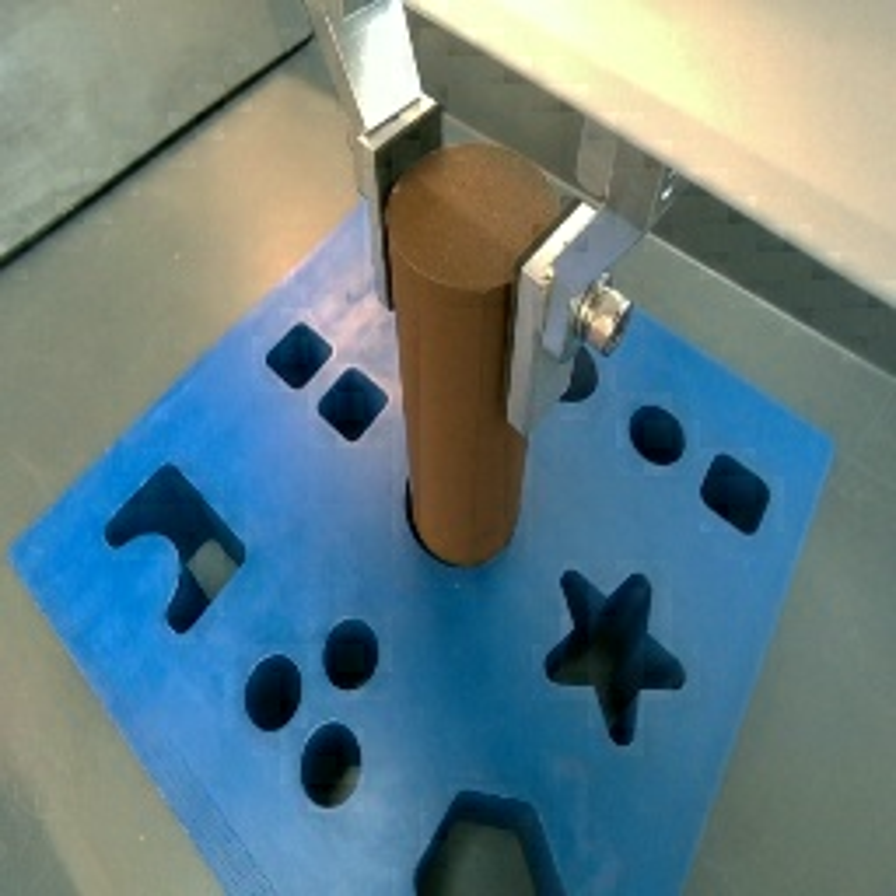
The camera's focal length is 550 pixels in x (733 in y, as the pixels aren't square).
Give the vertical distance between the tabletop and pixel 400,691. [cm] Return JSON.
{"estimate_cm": 5.0}
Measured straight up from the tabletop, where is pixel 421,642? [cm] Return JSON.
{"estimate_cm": 5.0}
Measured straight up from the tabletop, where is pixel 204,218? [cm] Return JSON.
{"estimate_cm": 0.0}
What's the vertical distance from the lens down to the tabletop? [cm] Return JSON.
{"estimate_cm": 22.7}
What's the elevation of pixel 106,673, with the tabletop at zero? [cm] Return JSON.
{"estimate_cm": 5.0}
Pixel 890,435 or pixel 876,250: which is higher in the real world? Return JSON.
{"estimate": "pixel 876,250"}
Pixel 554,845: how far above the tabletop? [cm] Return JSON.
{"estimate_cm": 5.0}
